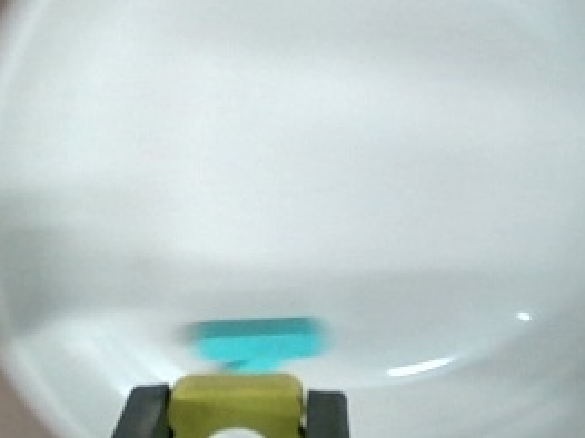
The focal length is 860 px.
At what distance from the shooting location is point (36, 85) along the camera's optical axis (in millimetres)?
191

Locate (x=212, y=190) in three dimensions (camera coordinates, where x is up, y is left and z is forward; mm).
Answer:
(8, 20, 219)

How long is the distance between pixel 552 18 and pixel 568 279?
0.074m

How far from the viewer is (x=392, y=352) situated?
0.247 metres

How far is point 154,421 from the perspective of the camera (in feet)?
0.493

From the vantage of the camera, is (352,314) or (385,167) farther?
(352,314)

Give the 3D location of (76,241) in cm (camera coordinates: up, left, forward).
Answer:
(-0.5, 5.4, 21.7)

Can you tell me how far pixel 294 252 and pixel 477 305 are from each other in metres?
0.054

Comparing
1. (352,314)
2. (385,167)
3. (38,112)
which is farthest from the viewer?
(352,314)

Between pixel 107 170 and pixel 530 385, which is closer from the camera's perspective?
pixel 107 170

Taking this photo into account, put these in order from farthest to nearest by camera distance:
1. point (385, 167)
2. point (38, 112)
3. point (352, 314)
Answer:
1. point (352, 314)
2. point (385, 167)
3. point (38, 112)

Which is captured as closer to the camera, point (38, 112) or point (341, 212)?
point (38, 112)

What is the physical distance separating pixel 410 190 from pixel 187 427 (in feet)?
0.313

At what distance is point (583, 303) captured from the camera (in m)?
0.238

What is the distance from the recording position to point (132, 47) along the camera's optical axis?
0.196 meters

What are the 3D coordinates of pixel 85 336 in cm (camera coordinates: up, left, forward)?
(-3.0, 5.4, 22.8)

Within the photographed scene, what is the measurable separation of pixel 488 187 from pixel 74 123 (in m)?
0.106

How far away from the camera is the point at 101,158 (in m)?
0.209

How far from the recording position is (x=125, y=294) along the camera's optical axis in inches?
8.99

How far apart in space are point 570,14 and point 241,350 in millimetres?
122

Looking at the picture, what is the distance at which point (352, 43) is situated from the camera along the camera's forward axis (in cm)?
20.3

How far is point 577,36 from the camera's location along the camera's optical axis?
202 millimetres
